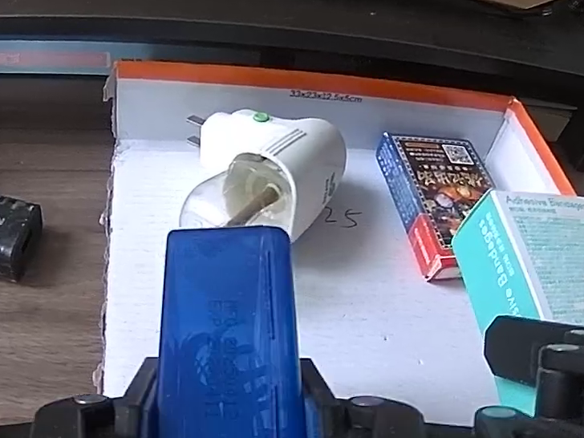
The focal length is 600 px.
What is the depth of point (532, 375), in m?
0.143
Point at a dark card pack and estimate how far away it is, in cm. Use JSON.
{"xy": [427, 193], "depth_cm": 28.8}
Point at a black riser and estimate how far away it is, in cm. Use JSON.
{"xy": [231, 25], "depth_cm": 27.2}
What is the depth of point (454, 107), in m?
0.315
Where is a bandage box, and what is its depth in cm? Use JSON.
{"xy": [560, 257], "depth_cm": 17.0}
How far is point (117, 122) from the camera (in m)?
0.304
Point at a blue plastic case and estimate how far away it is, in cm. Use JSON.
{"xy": [227, 370], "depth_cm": 12.3}
